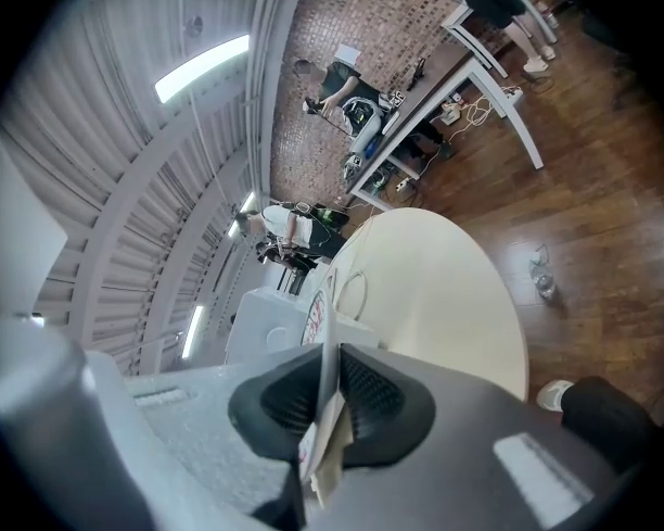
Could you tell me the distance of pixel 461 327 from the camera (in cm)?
16.2

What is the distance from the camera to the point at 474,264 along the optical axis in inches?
6.79

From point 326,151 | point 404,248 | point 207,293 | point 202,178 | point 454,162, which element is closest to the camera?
point 404,248

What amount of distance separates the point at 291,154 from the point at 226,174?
138.1 cm

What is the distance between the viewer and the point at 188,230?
2242mm

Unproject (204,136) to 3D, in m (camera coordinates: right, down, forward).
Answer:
(-1.892, -1.910, 1.708)

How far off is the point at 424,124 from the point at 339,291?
1.650 metres

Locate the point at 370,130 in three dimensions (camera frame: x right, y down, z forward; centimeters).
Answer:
(23.8, -85.1, 85.5)

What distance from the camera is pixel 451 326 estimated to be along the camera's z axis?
6.92 inches

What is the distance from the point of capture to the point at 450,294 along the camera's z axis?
19.5cm

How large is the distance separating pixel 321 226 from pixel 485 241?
4.406 ft

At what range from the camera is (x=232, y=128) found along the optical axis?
2215mm

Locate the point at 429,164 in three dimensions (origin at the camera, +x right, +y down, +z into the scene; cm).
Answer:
(101.9, -107.2, 142.6)

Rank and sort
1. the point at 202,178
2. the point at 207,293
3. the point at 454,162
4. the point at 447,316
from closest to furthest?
1. the point at 447,316
2. the point at 454,162
3. the point at 202,178
4. the point at 207,293

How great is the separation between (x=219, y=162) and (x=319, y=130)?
75.08 inches

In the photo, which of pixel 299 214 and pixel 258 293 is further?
pixel 299 214

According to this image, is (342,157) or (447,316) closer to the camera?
(447,316)

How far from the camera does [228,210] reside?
3.655m

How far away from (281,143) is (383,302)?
147.93 inches

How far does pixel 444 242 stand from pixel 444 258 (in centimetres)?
3.0

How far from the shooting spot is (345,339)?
253mm

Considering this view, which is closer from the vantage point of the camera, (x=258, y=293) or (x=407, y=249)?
(x=258, y=293)

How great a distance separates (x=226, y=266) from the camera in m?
4.223
